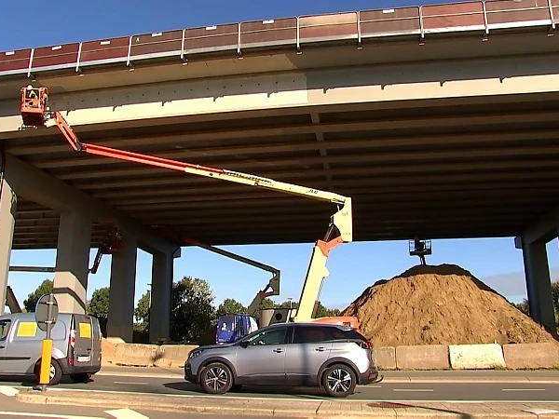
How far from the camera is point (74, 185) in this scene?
2869 cm

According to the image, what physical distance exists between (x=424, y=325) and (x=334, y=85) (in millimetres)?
12539

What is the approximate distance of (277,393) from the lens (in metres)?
10.7

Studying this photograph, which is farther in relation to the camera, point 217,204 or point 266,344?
point 217,204

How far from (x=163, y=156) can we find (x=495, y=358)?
16.6 metres

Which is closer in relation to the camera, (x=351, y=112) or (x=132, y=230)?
(x=351, y=112)

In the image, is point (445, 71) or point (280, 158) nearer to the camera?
point (445, 71)

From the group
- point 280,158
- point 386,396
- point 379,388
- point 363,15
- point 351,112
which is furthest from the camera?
point 280,158

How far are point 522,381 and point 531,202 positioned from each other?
2163 centimetres

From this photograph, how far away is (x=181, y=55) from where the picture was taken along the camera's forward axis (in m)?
17.7

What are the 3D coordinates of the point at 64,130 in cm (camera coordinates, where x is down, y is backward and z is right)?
(-304, -1904, -829)

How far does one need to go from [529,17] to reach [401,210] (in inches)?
737

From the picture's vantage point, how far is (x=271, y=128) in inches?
826

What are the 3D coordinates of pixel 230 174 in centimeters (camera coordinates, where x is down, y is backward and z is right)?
(-145, -2066, -203)

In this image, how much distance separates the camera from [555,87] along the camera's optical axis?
57.2 ft

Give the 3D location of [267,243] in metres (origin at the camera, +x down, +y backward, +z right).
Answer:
(3.00, -44.27, -1.04)

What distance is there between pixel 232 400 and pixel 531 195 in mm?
27935

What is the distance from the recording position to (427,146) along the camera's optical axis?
2319 centimetres

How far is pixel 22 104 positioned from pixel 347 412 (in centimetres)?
1609

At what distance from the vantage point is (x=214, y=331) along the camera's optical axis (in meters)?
39.3

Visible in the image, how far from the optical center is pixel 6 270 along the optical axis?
904 inches

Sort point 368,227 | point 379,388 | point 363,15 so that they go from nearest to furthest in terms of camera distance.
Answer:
point 379,388 < point 363,15 < point 368,227

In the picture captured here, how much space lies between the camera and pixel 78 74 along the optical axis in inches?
738
